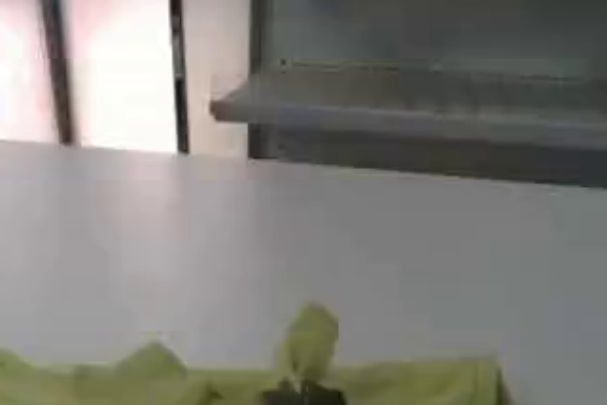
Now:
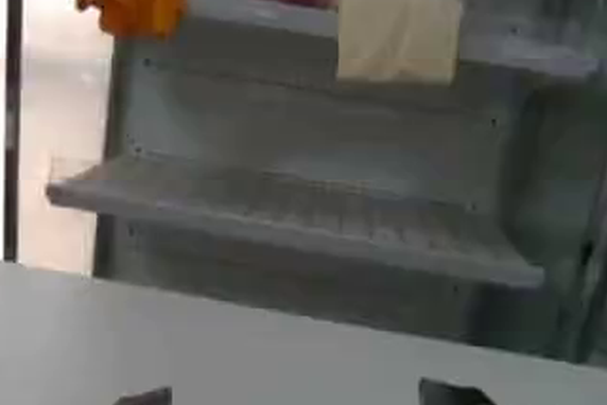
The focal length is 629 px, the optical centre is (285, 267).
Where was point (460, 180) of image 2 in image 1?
out of view
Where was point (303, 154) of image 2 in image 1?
[456, 44]
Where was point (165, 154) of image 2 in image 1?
[310, 62]
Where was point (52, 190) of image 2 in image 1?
[215, 106]
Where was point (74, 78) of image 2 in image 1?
out of view
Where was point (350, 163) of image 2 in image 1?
[508, 49]
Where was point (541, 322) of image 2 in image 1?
out of view
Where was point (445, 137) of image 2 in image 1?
out of view
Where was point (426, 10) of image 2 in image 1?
out of view
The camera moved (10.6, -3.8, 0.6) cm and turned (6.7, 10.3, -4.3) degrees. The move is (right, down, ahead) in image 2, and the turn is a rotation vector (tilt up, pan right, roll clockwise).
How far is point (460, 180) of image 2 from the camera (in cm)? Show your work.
Match in image 1: out of view, so can't triangulate
Estimated depth ≈ 144.0 cm
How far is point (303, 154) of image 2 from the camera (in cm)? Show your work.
Match in image 1: (456, 44)
Lens distortion: small
With the camera's turn undone = (456, 44) rotated by (-6.7, -10.3, 4.3) degrees = (348, 138)
Shift in x = 348 − 303 = 45 px
Pixels from centre = 348 − 285 = 63 px
Depth = (focal length × move right − pixels from centre × move ahead) / shift = (629 × 10.6 − 63 × 0.6) / 45 = (6667.4 − 37.8) / 45 = 6629.6 / 45 = 147.3 cm
